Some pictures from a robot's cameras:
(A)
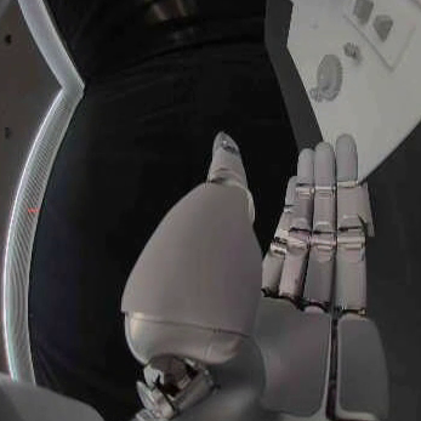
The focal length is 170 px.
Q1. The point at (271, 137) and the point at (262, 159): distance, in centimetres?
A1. Roughly 13.2 cm

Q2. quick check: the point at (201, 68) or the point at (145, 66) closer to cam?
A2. The point at (201, 68)

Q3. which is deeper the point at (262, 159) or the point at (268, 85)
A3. The point at (268, 85)

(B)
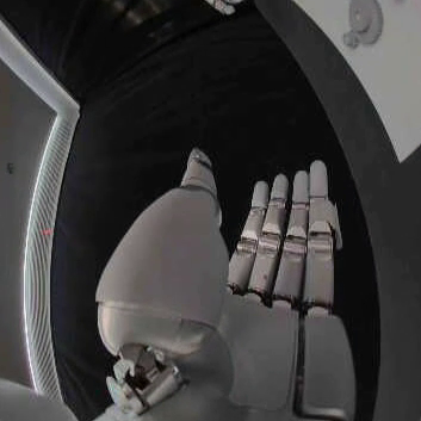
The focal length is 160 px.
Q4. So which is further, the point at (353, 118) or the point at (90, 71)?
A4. The point at (90, 71)

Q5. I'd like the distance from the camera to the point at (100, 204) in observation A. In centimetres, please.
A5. Roughly 93.9 cm

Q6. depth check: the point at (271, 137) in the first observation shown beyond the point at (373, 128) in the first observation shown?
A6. Yes

